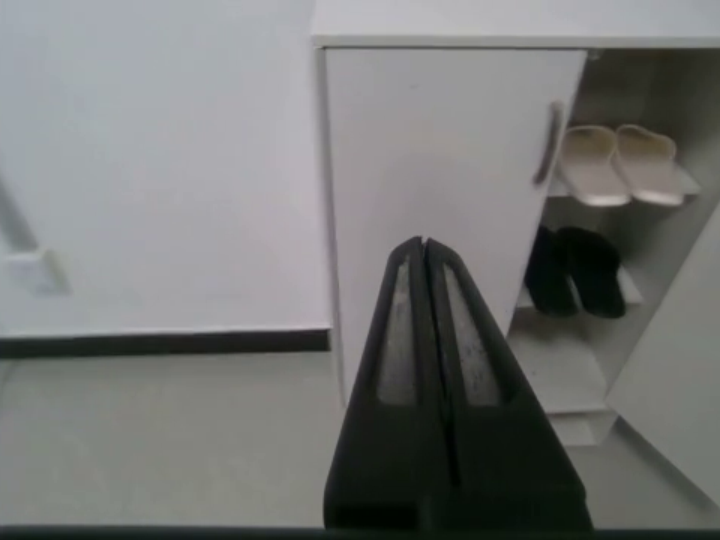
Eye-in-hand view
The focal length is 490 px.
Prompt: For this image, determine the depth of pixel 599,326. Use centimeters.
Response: Pixel 599,326 sits about 85.0 centimeters away.

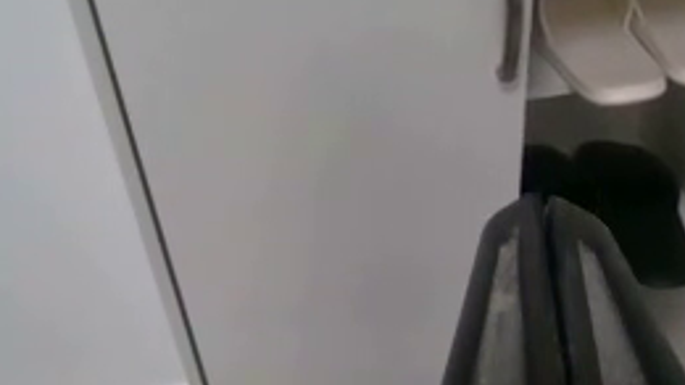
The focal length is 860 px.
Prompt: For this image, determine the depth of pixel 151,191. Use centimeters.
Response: Pixel 151,191 sits about 50.0 centimeters away.

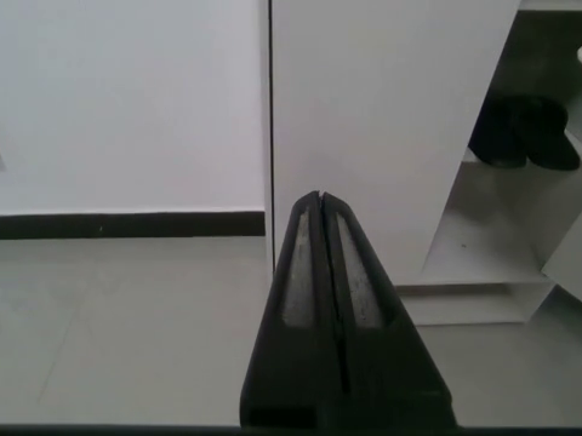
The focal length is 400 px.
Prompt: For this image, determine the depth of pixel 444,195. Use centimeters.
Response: Pixel 444,195 sits about 51.4 centimeters away.

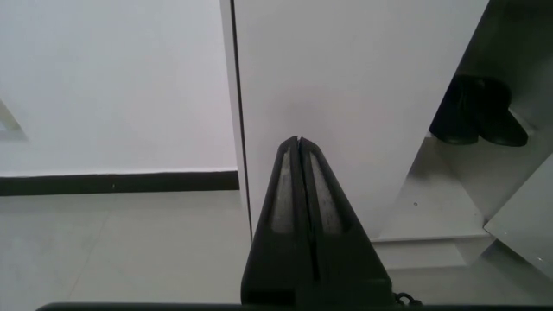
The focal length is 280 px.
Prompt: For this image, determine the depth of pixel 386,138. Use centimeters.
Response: Pixel 386,138 sits about 34.7 centimeters away.

